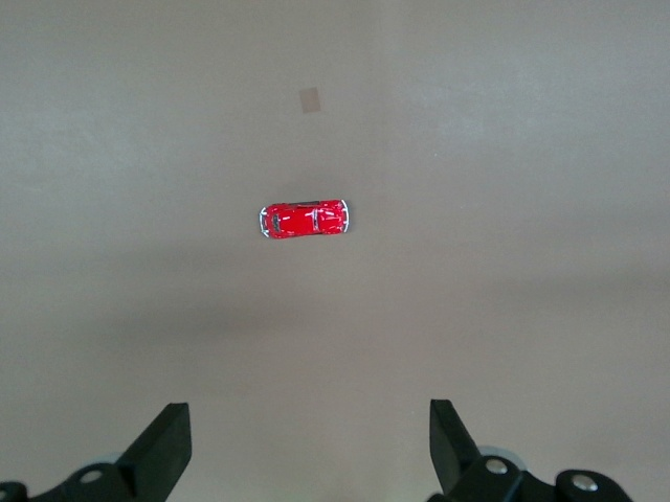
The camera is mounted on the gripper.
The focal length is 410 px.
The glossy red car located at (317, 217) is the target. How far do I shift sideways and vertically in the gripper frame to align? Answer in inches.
0.7 in left / 3.1 in up
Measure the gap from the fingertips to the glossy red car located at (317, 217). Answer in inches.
about 14.8 in
